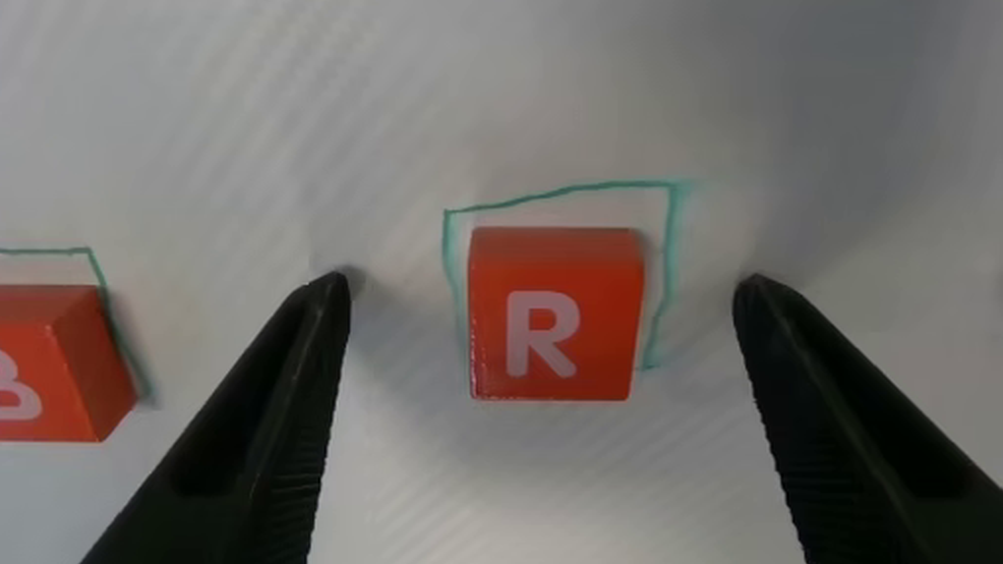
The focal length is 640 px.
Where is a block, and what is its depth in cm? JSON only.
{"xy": [10, 342], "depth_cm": 11.6}
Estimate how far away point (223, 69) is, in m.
0.104
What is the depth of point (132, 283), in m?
0.126
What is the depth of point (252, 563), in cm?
7.3
